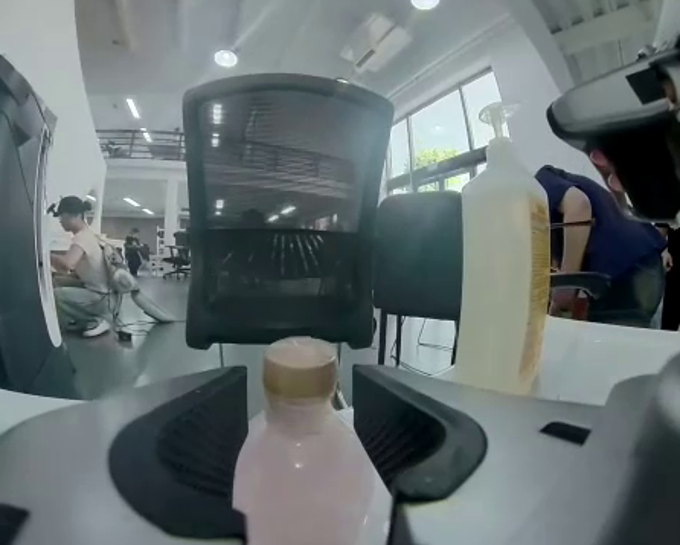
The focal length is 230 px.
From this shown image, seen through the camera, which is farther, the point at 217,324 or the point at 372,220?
the point at 372,220

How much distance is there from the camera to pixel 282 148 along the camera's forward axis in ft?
1.454

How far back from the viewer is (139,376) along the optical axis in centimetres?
80.5

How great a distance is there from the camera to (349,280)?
23.25 inches

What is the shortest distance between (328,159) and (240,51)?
6.032 meters

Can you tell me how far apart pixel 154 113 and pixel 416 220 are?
6964mm

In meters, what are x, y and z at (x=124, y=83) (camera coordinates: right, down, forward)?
(-5.071, -4.540, 2.978)

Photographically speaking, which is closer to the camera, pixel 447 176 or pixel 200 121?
pixel 200 121

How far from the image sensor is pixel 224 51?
3179mm

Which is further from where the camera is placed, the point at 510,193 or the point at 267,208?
the point at 267,208

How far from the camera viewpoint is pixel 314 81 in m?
0.381

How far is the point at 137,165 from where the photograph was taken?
3753mm

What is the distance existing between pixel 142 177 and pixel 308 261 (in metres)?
5.931

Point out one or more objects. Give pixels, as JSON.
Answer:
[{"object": "bottle", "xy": [299, 495]}]

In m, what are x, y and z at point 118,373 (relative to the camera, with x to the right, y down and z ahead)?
(-1.044, 0.520, 0.769)

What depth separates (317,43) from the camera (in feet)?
12.283

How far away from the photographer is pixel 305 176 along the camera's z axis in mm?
484

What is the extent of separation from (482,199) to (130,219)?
755.4 centimetres
